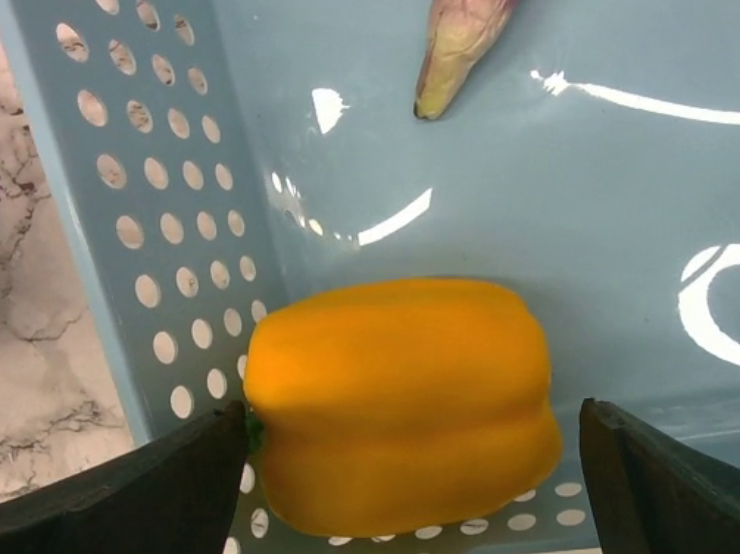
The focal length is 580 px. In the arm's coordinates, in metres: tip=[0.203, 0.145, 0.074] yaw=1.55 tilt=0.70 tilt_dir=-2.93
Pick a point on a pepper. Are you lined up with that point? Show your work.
Pepper: pixel (402, 382)
Going straight down, the gripper lands at: (415, 417)
Gap right in the image ≈ -0.001 m
Gap up in the image ≈ 0.011 m
Image right, in the arm's axes = (cos(yaw), sin(yaw)) = (cos(1.55), sin(1.55)) = (0.021, 1.000)
Image up, in the arm's axes = (-sin(yaw), cos(yaw)) = (-1.000, 0.021)
Move = gap right · image right + gap up · image up = -0.001 · (0.021, 1.000) + 0.011 · (-1.000, 0.021) = (-0.011, -0.001) m
Goal = tip + move = (0.203, 0.145) + (-0.011, -0.001) = (0.192, 0.144) m
Distance to move = √((-0.011)² + (-0.001)²) = 0.011 m
Lined up (within 0.02 m)? 0.011 < 0.02, so yes
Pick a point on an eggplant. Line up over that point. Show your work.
Eggplant: pixel (456, 44)
Going straight down, the gripper lands at: (415, 417)
Gap right in the image ≈ 0.006 m
Gap up in the image ≈ 0.099 m
Image right, in the arm's axes = (cos(yaw), sin(yaw)) = (cos(1.55), sin(1.55)) = (0.021, 1.000)
Image up, in the arm's axes = (-sin(yaw), cos(yaw)) = (-1.000, 0.021)
Move = gap right · image right + gap up · image up = 0.006 · (0.021, 1.000) + 0.099 · (-1.000, 0.021) = (-0.099, 0.008) m
Goal = tip + move = (0.203, 0.145) + (-0.099, 0.008) = (0.104, 0.153) m
Distance to move = √((-0.099)² + 0.008²) = 0.099 m
Lined up already (within 0.02 m)? 0.099 ≥ 0.02, so no
